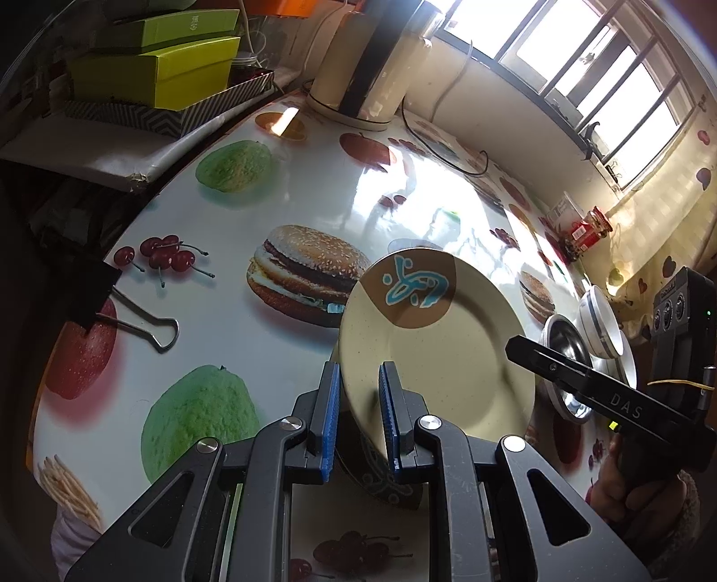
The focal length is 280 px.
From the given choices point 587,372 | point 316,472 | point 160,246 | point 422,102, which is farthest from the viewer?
point 422,102

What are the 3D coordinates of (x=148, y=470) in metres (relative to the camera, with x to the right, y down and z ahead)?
(-0.118, 0.096, 0.099)

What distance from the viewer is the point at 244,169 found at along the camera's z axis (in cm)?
22.7

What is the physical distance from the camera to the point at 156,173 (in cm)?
20.0

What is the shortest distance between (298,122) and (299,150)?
2.93 inches

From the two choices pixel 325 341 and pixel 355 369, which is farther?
pixel 325 341

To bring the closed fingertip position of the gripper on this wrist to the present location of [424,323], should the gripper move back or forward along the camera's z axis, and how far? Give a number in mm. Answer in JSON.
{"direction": "forward", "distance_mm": 32}

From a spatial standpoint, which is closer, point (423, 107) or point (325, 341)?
point (325, 341)

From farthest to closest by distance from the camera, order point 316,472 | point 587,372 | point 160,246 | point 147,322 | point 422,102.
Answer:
point 422,102, point 160,246, point 147,322, point 587,372, point 316,472

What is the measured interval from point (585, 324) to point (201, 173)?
1.558 ft

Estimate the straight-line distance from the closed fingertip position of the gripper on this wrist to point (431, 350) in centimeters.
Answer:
5.1

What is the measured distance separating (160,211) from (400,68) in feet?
1.130

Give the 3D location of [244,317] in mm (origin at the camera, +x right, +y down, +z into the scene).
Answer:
(-72, 11, 168)

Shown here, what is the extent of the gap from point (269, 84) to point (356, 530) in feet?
1.816

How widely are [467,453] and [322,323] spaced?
13.8cm

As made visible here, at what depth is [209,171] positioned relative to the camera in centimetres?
21.0

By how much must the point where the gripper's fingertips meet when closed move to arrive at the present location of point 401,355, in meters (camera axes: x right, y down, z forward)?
(0.025, -0.005, 0.016)

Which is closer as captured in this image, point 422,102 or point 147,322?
point 147,322

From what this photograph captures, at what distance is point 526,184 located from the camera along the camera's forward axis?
0.589m

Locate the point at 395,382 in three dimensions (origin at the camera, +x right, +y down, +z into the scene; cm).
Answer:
(1.5, 3.1, 10.2)

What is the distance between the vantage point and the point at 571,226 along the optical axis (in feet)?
1.491

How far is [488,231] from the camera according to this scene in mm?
345

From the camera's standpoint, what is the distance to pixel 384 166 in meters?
0.318

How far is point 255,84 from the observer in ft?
0.952

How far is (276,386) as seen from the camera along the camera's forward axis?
15.6 cm

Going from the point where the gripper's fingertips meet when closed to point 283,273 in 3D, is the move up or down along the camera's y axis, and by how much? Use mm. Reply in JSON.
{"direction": "up", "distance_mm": 55}
